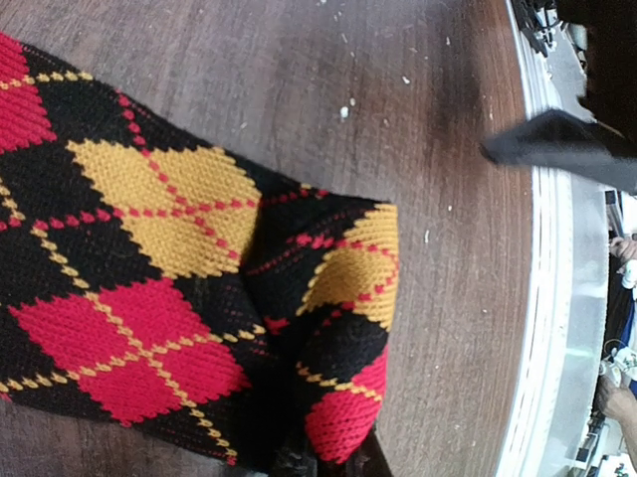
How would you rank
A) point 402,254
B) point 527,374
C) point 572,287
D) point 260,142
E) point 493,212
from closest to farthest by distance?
point 260,142 < point 402,254 < point 493,212 < point 527,374 < point 572,287

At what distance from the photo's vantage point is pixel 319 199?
0.265 ft

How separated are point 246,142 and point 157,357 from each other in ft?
0.198

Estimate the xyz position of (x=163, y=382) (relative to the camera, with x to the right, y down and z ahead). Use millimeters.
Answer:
(-37, 30, 66)

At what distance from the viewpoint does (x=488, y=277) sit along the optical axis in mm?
169

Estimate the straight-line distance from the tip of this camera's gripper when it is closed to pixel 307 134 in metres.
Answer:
0.089

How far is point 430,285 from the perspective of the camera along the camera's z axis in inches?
5.36

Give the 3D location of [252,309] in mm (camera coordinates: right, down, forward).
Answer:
(-18, 15, 78)

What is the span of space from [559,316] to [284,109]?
0.301 metres

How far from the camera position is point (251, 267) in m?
0.077

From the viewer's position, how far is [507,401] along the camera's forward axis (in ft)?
0.635

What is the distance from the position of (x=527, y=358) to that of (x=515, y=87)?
213mm

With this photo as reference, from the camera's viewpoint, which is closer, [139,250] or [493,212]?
[139,250]

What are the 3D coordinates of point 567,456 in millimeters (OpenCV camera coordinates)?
(402, 348, 385)

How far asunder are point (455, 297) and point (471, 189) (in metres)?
0.056

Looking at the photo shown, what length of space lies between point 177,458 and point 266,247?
63mm

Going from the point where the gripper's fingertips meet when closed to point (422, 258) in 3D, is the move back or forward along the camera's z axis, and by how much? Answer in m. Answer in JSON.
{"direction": "forward", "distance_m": 0.040}

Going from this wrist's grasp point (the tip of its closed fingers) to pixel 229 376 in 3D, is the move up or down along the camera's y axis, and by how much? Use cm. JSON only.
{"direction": "up", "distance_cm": 2.2}

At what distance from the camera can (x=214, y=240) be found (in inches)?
2.89

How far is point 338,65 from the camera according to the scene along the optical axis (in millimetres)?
109

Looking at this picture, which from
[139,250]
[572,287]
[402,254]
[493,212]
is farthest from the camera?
[572,287]

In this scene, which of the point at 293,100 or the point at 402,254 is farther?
the point at 402,254

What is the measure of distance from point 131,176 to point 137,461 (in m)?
0.072

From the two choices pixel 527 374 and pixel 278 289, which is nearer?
pixel 278 289

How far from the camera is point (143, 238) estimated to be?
6.6cm

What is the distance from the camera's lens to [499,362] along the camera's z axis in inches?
7.13

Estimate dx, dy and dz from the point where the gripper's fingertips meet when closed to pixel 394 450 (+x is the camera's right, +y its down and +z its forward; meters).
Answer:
(0.028, 0.033, 0.030)
